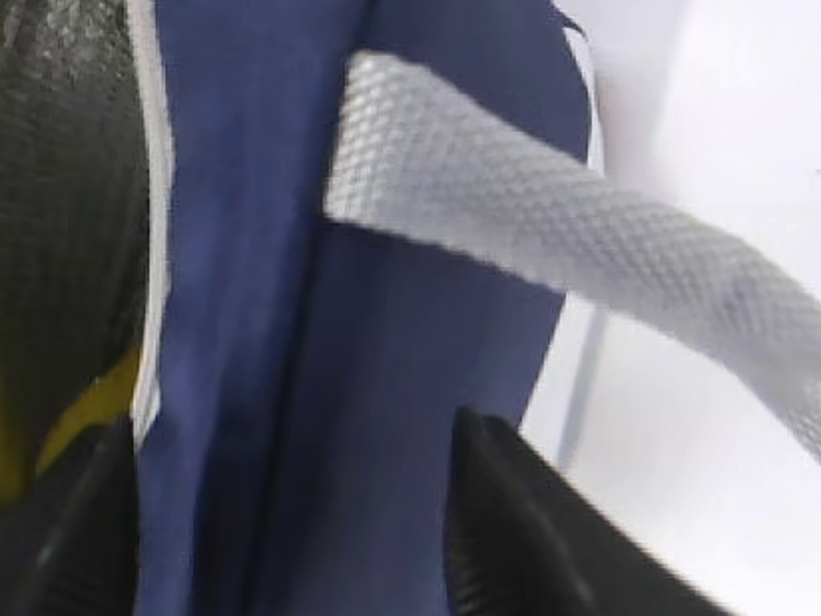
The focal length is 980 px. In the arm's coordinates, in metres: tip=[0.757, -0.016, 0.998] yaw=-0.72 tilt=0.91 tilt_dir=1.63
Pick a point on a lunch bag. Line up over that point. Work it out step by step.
Lunch bag: at (293, 114)
Spot straight below the gripper: (743, 458)
Offset right in the image: about 0.013 m, after correcting for the viewing angle (in raw pixels, the point is left of the landing spot)
Offset up in the image: about 0.042 m
Image right, in the arm's axes = (cos(yaw), sin(yaw)) = (cos(-0.72), sin(-0.72)) = (0.752, -0.659)
Image up, in the arm's axes = (-sin(yaw), cos(yaw)) = (0.659, 0.752)
Move = offset right * image right + offset up * image up = 0.013 * (0.752, -0.659) + 0.042 * (0.659, 0.752) = (0.037, 0.023) m
Goal = tip + move = (0.757, -0.016) + (0.037, 0.023) = (0.794, 0.007) m
Distance to move = sqrt(0.037^2 + 0.023^2) = 0.044 m
Lined up already (within 0.02 m)? 0.044 >= 0.02, so no
